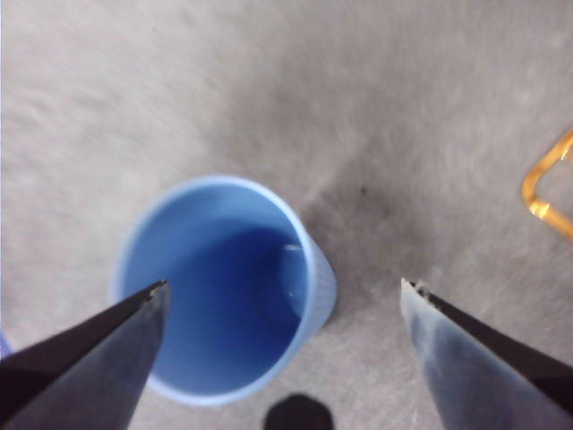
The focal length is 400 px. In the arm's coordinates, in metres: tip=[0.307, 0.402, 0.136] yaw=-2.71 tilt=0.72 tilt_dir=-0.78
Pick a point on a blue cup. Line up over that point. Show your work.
Blue cup: pixel (249, 277)
Spot straight below the gripper: (308, 296)
Gap right in the image ≈ -0.057 m
Gap up in the image ≈ 0.019 m
Image right, in the arm's axes = (cos(yaw), sin(yaw)) = (cos(-2.71), sin(-2.71)) = (-0.908, -0.418)
Image up, in the arm's axes = (-sin(yaw), cos(yaw)) = (0.418, -0.908)
Move = gap right × image right + gap up × image up = -0.057 × (-0.908, -0.418) + 0.019 × (0.418, -0.908) = (0.060, 0.007) m
Target = tip + move = (0.307, 0.402) + (0.060, 0.007) = (0.367, 0.409) m
Length of the move = √(0.060² + 0.007²) = 0.060 m
Already lined up (within 0.02 m)? 0.060 ≥ 0.02, so no
